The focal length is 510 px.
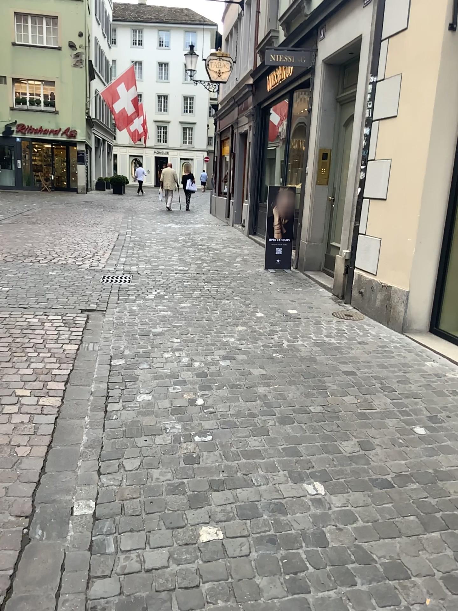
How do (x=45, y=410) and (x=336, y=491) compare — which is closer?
(x=336, y=491)

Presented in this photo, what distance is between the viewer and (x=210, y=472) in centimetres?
240

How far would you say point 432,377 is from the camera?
364 centimetres

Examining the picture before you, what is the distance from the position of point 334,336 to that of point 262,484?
7.55 ft

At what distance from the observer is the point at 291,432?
282 cm

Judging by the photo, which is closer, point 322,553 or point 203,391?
point 322,553

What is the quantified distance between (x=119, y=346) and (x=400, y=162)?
9.80ft

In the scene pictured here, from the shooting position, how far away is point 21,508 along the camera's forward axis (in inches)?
81.4

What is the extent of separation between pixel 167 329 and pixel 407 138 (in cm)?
273

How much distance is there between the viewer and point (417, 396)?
3318 millimetres

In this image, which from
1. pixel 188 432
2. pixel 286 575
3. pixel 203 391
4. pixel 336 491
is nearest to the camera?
pixel 286 575

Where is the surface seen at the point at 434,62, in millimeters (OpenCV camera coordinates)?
(1679, -1928, 4141)

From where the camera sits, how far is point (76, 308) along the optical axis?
4887 mm

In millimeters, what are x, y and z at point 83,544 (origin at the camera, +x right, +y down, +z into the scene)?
(-544, 923, 1912)

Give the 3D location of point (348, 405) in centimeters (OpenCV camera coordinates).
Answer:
(75, 67, 317)

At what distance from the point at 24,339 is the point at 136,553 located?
2.55 metres

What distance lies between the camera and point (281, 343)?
421 cm

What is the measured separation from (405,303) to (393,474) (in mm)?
2437

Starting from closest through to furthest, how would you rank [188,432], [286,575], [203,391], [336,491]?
[286,575] < [336,491] < [188,432] < [203,391]

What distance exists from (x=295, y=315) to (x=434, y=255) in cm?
136

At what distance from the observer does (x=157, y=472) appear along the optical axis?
2381 millimetres

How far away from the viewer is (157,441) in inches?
105
